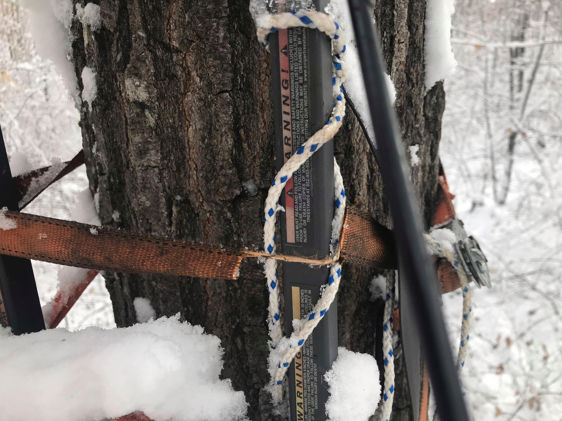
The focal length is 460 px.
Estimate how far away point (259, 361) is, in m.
0.408
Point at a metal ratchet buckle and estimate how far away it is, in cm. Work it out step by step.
Position in the image: (470, 254)
Endpoints: (452, 218), (488, 287)
Size in the image = √((488 − 452)² + (287 − 218)²) = 78 px
Real size ≈ 6.9 cm
Depth = focal length × real size / size in the image = 460 × 6.9 / 78 = 40.7 cm
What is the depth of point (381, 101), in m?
0.216
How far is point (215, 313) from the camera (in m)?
0.406
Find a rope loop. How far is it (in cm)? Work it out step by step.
Position in the image: (288, 173)
Endpoints: (279, 397), (318, 13)
Size in the image = √((318 − 279)² + (397 − 13)²) = 386 px
Real size ≈ 25.1 cm
Depth = focal length × real size / size in the image = 460 × 25.1 / 386 = 29.9 cm
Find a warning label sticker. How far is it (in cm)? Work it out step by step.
Position in the image: (295, 131)
Endpoints: (292, 28), (299, 244)
Size in the image = √((299 − 292)² + (244 − 28)²) = 216 px
Real size ≈ 13.6 cm
Depth = focal length × real size / size in the image = 460 × 13.6 / 216 = 29.0 cm
